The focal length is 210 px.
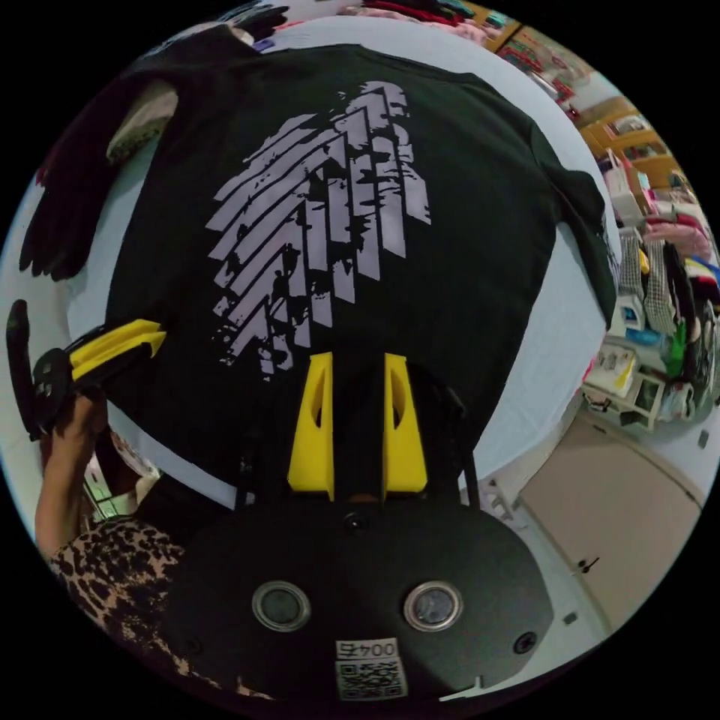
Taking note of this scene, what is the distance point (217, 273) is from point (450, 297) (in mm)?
238

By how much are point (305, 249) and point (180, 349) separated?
7.14 inches

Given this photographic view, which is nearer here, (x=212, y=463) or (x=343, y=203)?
(x=343, y=203)

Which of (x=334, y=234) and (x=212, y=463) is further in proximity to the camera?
(x=212, y=463)

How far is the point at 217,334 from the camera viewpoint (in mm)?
187

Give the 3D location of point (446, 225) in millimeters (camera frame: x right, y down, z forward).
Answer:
(87, -140, 171)

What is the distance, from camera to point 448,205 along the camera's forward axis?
0.17 m

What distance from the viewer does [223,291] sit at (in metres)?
0.18

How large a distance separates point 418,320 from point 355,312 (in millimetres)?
61

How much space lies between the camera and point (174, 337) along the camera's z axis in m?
0.18

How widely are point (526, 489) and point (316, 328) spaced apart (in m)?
2.63

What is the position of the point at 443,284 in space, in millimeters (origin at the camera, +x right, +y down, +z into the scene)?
(83, -79, 186)

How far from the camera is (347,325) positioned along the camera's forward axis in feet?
0.63

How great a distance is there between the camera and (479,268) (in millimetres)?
182

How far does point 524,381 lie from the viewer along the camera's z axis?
0.22 m

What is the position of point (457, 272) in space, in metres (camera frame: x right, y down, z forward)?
(0.098, -0.093, 0.183)

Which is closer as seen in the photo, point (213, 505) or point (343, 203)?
point (343, 203)

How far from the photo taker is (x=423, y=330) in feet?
0.64

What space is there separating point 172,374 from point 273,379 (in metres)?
0.14

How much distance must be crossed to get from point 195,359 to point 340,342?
16.7 cm

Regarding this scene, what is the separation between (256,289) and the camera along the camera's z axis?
17.9 centimetres
